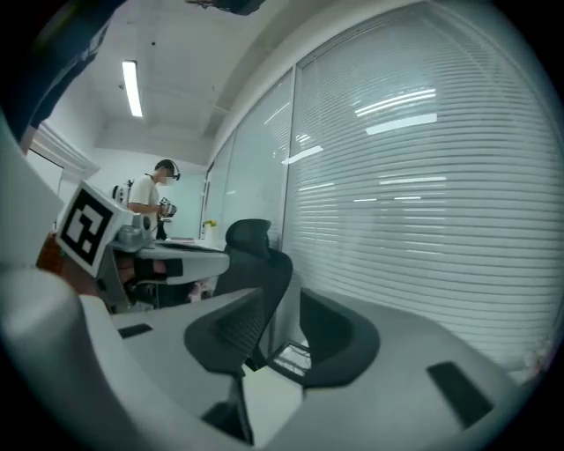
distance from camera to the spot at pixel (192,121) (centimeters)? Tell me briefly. Roughly 240.3 cm from the viewpoint.
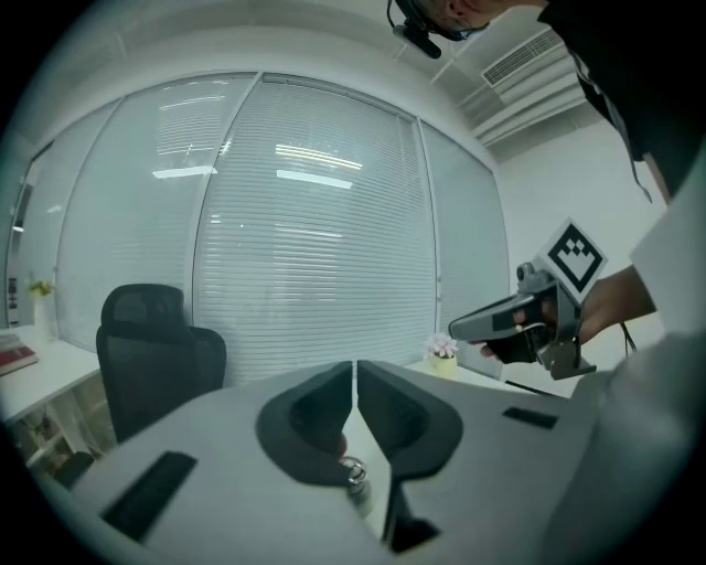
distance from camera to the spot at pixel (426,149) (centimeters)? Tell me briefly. Roughly 86.9 cm from the viewpoint.
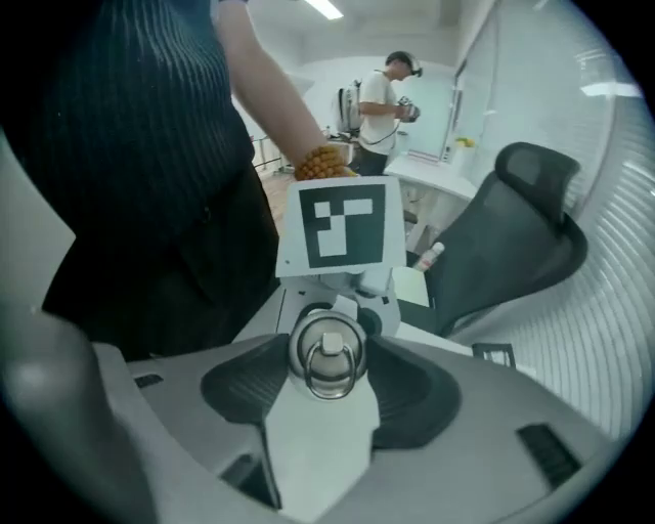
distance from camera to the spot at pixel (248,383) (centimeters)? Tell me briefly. Roughly 5.4 cm from the viewpoint.
